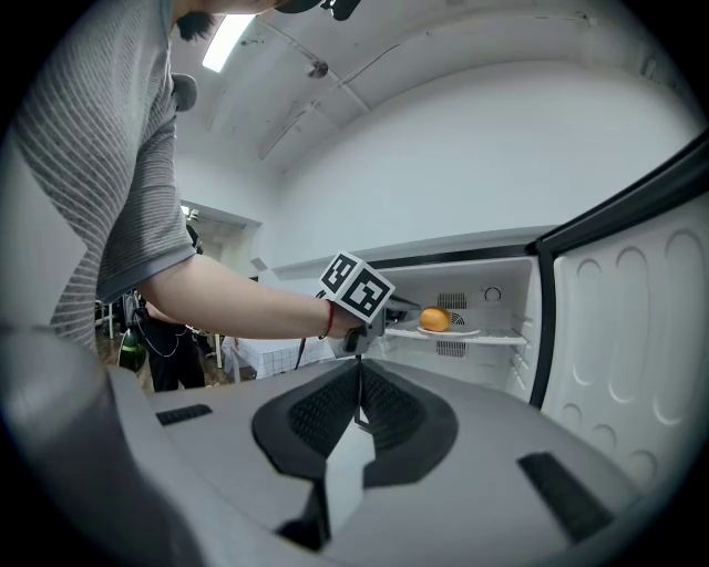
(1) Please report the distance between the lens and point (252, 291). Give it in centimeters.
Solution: 18.7 centimeters
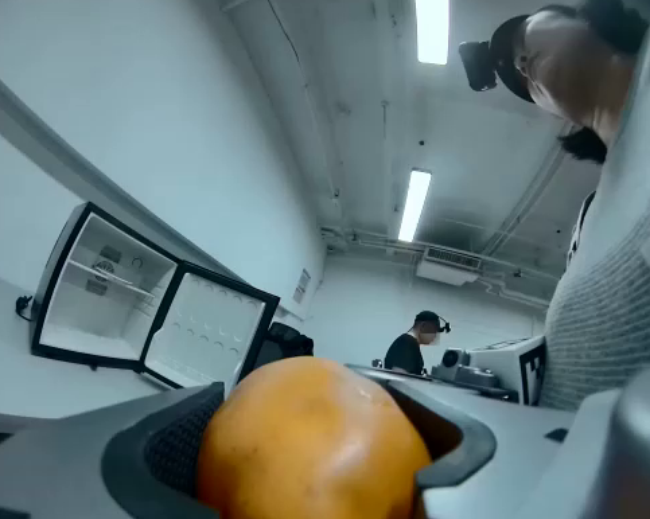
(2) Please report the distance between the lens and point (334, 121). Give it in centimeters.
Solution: 219.5 centimeters
